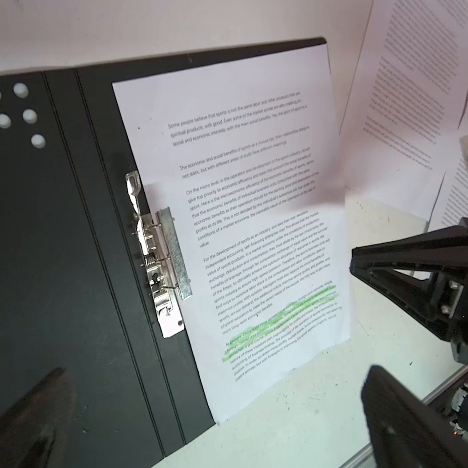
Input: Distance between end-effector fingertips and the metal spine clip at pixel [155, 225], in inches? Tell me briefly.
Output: Distance is 5.5 in.
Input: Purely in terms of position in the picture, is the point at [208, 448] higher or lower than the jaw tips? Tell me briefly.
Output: In the picture, the point at [208, 448] appears lower than the jaw tips.
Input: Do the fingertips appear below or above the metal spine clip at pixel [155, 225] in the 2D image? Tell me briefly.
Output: The fingertips appear below the metal spine clip at pixel [155, 225] in the 2D image.
